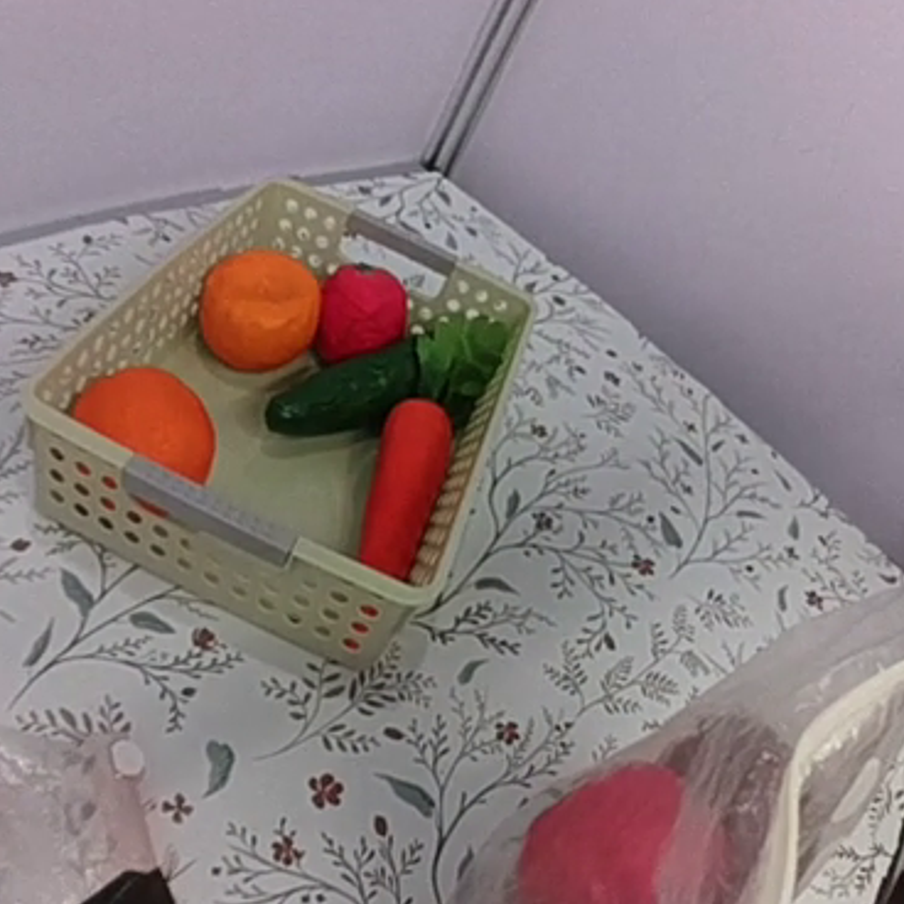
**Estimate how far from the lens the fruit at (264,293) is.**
About 0.478 meters.

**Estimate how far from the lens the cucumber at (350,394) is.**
About 0.481 meters.

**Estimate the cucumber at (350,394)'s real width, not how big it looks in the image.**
About 0.041 meters.

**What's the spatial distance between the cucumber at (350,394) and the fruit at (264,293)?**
About 0.083 meters.

